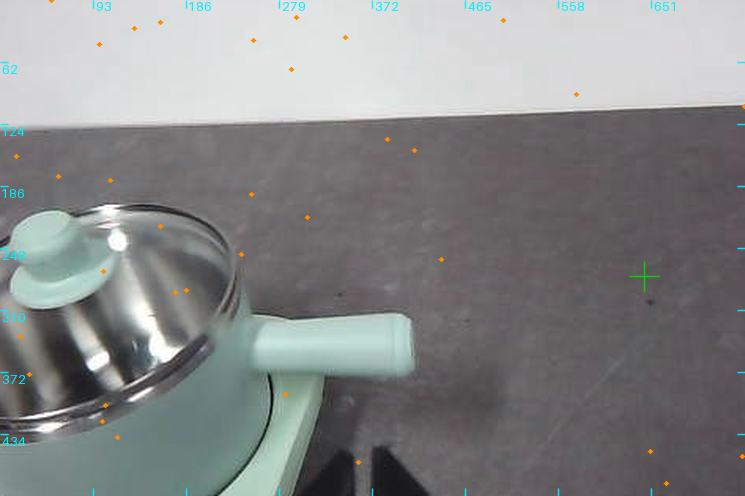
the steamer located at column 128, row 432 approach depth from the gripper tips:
16 cm.
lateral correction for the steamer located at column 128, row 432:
Left.
